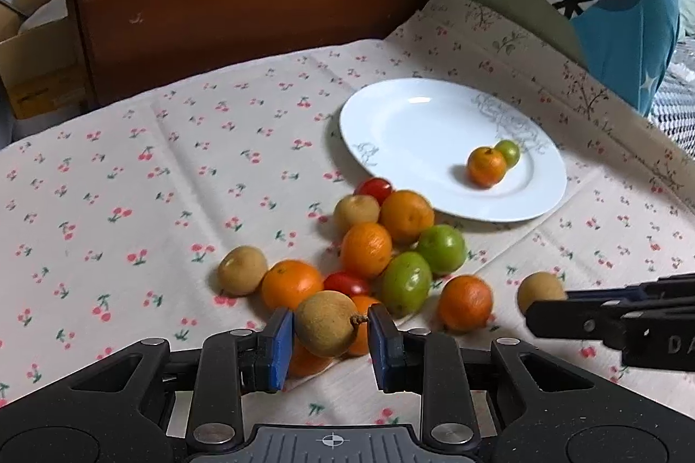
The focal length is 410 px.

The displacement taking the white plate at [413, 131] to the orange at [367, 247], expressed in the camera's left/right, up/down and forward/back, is 5.1 centimeters left, 9.2 centimeters down and 12.4 centimeters back.
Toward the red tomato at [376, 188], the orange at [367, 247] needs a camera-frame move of 1.0 centimeters right, 3.6 centimeters up and 4.3 centimeters forward.
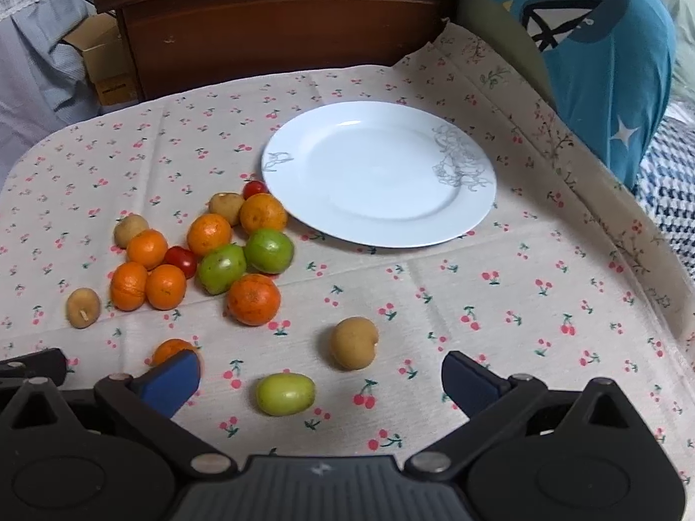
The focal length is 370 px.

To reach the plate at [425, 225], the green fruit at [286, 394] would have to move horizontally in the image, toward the right.
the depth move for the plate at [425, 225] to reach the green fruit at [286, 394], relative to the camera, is closer
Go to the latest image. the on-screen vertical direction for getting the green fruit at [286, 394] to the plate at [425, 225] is up
